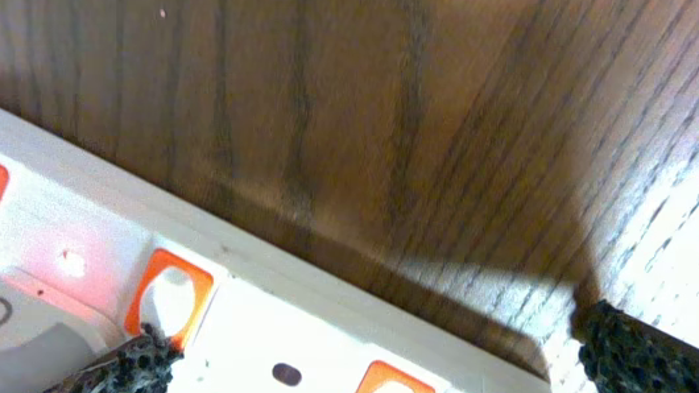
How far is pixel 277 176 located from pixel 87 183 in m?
0.045

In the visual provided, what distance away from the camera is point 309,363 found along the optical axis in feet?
0.301

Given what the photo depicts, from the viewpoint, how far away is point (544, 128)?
0.086 m

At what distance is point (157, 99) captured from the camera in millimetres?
106

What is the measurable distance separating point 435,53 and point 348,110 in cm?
2.2

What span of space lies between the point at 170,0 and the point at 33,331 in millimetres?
75

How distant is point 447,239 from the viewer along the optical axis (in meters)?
0.099

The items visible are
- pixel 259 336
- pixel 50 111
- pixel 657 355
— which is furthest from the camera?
pixel 50 111

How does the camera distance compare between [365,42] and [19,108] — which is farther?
[19,108]

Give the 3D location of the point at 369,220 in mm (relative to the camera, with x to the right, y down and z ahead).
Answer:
(5, 6, 102)

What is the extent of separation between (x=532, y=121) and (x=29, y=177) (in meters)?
0.113

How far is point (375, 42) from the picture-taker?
8.9 centimetres

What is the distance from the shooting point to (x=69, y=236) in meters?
0.099

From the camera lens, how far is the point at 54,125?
117 millimetres

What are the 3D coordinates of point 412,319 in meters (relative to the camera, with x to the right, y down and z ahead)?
(0.015, 0.030, 0.103)

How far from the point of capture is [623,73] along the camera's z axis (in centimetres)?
8.0

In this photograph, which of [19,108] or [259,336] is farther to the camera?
[19,108]

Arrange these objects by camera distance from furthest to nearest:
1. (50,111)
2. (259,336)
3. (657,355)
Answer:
(50,111)
(259,336)
(657,355)

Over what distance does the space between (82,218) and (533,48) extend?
0.339 ft

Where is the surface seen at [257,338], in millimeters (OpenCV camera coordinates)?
(-20, 31, 93)

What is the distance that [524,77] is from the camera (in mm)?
84

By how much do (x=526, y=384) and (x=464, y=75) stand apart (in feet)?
0.238

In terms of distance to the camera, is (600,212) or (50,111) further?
(50,111)
